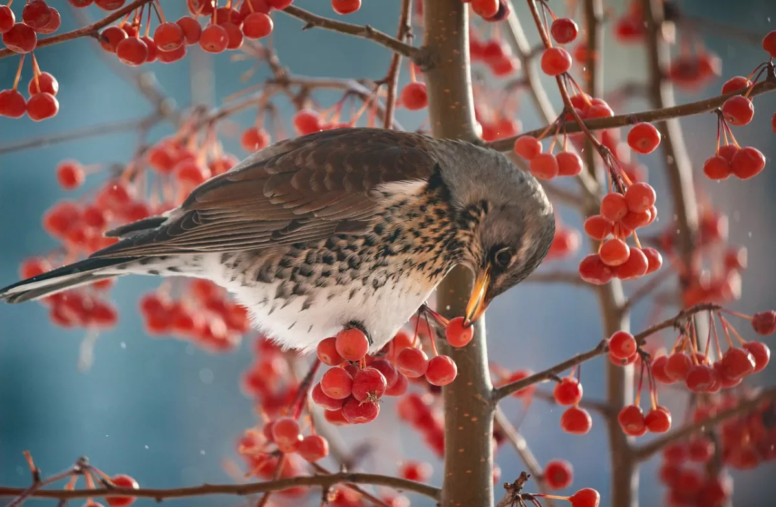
Report the depth value at the thin twig at (597, 352).
1: 85.5 centimeters
2: 47.9 centimeters
3: 15.0 centimeters
4: 26.8 centimeters
2
How far is it from the thin twig at (597, 352) over to the spot at (344, 315)?
1: 12.9 centimeters
2: 18.1 centimeters
3: 9.2 centimeters
1
How much farther into the scene does the spot at (611, 312) lie than the spot at (485, 268)?
1: 22.0 centimeters
2: 11.5 centimeters
2
Distance of the spot at (344, 315) from camera < 100 centimeters?
1: No
2: Yes
2
